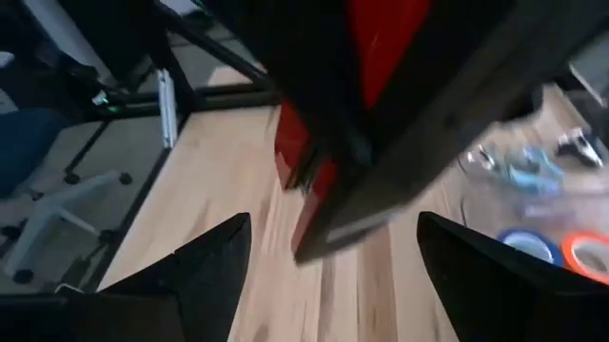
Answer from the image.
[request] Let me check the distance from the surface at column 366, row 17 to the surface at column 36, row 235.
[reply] 86.3 in
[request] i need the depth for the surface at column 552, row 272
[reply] 2.5 in
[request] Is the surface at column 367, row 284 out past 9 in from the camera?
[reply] yes
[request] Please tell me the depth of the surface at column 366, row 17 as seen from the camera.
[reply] 2.4 in
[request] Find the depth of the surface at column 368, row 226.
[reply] 4.6 in
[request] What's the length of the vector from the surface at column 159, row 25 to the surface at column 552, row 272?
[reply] 24.9 in
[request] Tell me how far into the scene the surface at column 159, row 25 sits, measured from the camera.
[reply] 21.2 in
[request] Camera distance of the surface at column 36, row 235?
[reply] 64.7 in
